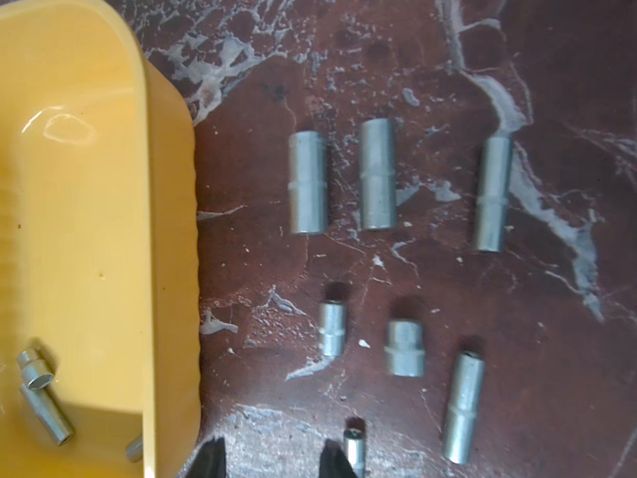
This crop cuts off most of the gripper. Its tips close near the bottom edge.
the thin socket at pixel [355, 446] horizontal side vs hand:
right
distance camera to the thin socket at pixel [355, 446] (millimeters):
177
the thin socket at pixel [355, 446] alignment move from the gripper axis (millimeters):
right: 43, down: 70
